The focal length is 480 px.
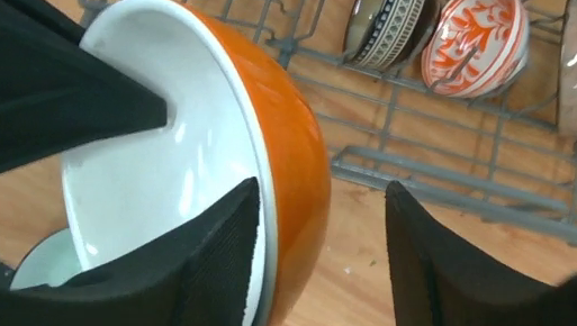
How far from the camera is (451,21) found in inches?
15.69

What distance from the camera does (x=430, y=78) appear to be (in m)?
0.429

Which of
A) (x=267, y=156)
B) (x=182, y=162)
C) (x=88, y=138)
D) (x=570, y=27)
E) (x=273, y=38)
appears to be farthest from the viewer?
(x=273, y=38)

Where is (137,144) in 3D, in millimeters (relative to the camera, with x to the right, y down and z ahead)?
(-61, -8, 206)

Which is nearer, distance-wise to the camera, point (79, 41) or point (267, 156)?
point (267, 156)

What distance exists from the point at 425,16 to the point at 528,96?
7.36 inches

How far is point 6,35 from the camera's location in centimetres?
14.8

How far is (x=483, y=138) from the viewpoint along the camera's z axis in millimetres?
476

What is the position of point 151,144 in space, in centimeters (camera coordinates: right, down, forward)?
(-5.6, -0.8, 20.8)

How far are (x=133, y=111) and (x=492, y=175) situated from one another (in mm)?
387

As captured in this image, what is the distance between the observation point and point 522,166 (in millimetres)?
475

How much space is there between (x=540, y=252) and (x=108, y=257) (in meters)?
0.423

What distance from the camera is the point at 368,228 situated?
18.16 inches

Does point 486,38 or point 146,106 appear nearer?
point 146,106

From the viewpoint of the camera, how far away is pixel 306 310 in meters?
0.448

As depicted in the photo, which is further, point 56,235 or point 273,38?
point 273,38

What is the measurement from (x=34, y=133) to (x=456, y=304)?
0.163 metres

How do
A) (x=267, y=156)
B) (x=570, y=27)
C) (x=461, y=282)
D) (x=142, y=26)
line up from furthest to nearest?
1. (x=570, y=27)
2. (x=142, y=26)
3. (x=267, y=156)
4. (x=461, y=282)

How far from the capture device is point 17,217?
446mm

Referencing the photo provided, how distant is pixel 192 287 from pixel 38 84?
112 mm

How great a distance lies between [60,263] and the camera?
0.368 m

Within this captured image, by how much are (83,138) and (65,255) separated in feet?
0.707

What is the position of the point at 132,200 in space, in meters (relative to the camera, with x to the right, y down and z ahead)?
(-0.062, 0.015, 0.203)
